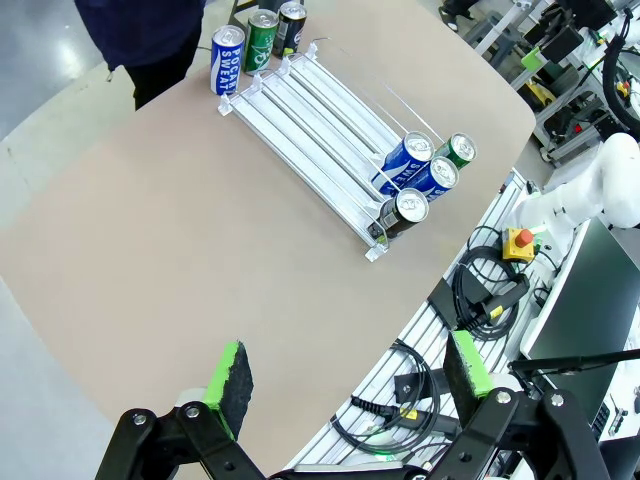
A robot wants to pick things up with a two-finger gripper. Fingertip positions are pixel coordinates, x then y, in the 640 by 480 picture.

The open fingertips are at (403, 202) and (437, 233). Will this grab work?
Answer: No

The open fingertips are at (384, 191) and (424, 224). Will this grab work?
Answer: Yes

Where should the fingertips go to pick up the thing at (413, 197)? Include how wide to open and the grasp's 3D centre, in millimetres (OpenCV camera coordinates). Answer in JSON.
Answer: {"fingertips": [[380, 203], [418, 230]], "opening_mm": 72, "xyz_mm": [118, -38, 524]}

